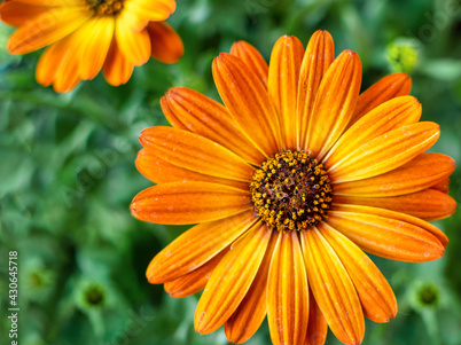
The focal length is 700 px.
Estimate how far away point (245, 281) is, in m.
0.130
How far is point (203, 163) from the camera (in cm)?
13.1
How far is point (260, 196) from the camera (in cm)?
13.8
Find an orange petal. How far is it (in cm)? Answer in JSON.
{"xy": [288, 297], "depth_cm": 12.9}
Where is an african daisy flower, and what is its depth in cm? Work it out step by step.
Location: (291, 194)
Edges: (195, 329), (392, 75)
Apparent span = sqrt((392 - 195)**2 + (329 - 75)**2) = 321 px
True span ~ 6.0 cm
Distance = focal length * true span / apparent span = 700 * 6.0 / 321 = 13.1 cm
